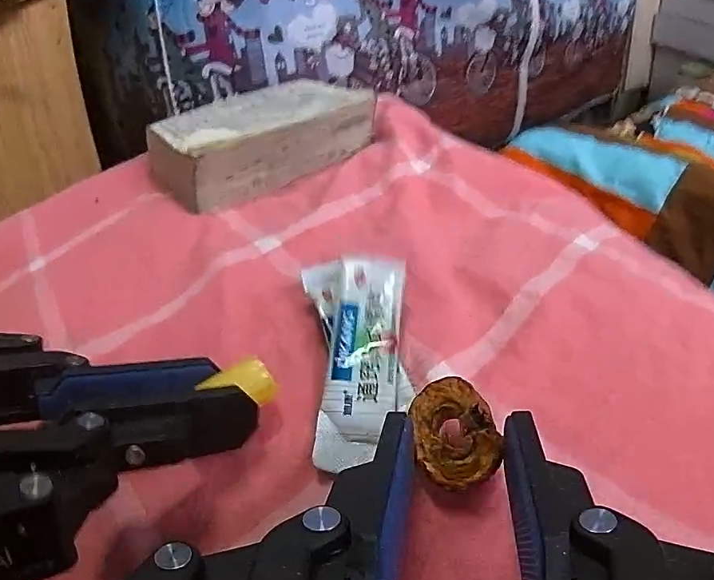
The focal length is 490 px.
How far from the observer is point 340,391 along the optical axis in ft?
0.461

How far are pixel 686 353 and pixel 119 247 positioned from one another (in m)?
0.254

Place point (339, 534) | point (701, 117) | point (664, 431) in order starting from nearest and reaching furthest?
point (339, 534) → point (664, 431) → point (701, 117)

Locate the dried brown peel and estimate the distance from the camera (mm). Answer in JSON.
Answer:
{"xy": [458, 434], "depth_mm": 122}

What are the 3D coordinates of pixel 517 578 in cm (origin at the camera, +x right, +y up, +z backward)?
(3.5, -6.8, -9.6)

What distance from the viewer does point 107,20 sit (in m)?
0.735

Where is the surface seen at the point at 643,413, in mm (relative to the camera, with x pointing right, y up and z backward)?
(86, -38, -128)

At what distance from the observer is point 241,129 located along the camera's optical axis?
25.4cm

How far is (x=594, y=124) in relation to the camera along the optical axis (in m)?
1.411

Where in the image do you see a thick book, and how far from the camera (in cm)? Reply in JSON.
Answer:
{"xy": [261, 142], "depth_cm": 25.1}

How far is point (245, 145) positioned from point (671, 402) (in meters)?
0.225

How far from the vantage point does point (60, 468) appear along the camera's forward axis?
0.270 feet

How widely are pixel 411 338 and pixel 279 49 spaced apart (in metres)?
0.660

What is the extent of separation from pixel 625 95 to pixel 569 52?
0.596m

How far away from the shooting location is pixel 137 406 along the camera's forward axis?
4.24 inches

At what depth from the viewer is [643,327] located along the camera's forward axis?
15.5 cm

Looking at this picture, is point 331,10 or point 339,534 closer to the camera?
point 339,534

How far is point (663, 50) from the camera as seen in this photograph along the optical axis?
4.829 ft

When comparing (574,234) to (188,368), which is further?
(574,234)
